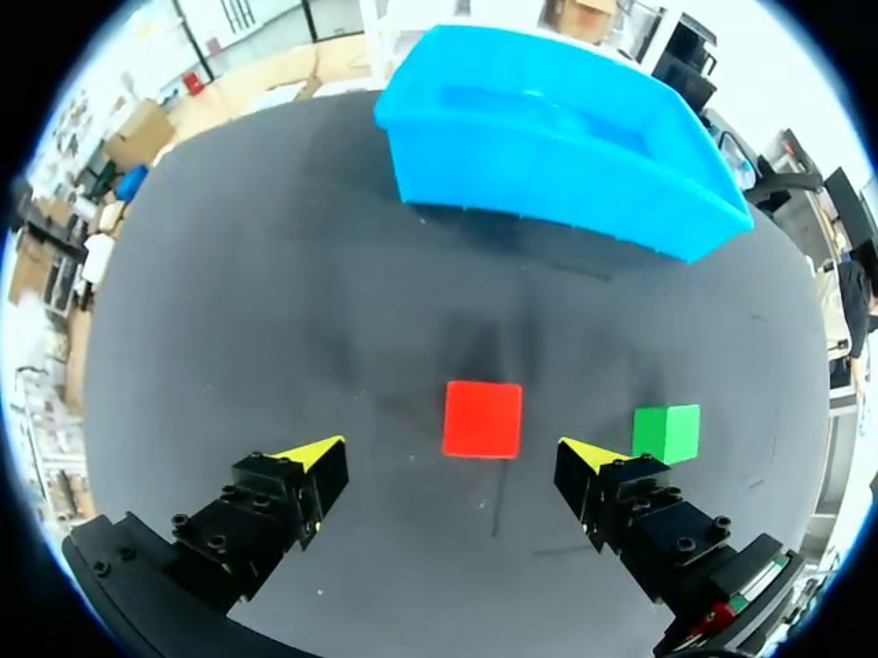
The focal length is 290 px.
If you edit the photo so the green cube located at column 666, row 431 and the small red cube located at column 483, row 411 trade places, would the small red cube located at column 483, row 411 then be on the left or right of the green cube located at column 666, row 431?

Right.

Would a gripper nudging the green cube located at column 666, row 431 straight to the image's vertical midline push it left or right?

Left.

